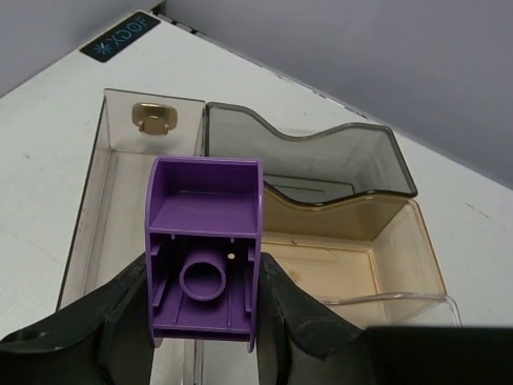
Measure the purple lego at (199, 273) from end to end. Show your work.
Real span: about 5.6 cm
Opposite edges: (196, 337), (207, 158)
Span in pixels = sqrt((207 - 196)^2 + (337 - 158)^2) = 179 px
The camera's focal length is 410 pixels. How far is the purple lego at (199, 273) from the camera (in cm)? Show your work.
Depth = focal length * real span / span in pixels = 410 * 5.6 / 179 = 12.8 cm
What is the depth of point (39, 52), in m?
0.40
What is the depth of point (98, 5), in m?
0.44
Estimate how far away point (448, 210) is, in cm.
39.7
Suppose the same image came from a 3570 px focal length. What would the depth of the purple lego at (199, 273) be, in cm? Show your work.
Depth = focal length * real span / span in pixels = 3570 * 5.6 / 179 = 111.7 cm
